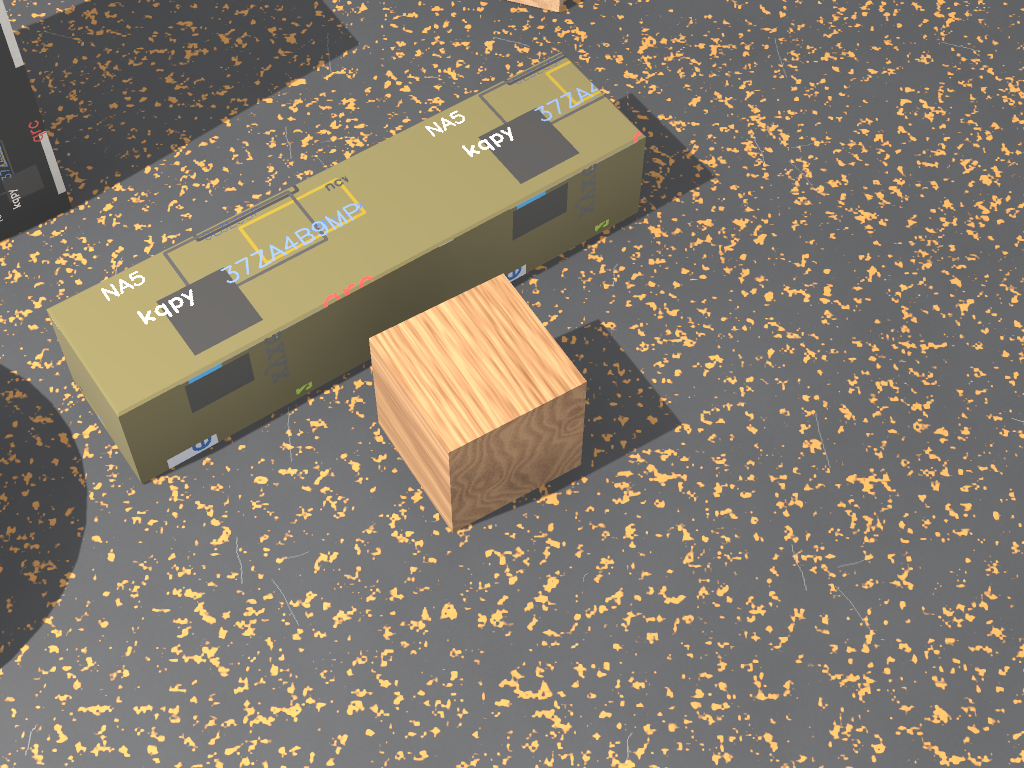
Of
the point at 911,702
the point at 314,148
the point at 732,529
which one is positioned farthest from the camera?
the point at 314,148

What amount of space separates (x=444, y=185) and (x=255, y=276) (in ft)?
0.218

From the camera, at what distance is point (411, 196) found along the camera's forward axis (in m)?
0.514

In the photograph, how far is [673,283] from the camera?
54.4 cm

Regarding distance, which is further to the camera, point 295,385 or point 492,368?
point 295,385

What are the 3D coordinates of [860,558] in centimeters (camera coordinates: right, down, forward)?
(10.3, 5.1, 48.7)

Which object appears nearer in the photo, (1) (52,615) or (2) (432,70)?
(1) (52,615)

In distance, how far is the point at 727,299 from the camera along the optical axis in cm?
54.1

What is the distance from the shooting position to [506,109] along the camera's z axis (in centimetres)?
53.5

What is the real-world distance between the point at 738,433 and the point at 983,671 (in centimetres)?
10.1

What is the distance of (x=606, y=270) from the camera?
0.547 m

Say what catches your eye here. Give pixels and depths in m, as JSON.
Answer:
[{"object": "box", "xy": [346, 262], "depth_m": 0.499}]

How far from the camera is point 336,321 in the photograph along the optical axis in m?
0.500

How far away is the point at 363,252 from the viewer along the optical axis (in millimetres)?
501

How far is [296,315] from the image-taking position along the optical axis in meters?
0.488

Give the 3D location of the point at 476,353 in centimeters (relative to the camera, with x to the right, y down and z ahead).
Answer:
(-1.0, -0.9, 47.3)

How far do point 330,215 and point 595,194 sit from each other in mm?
88

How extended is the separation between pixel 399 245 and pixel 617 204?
0.085 metres
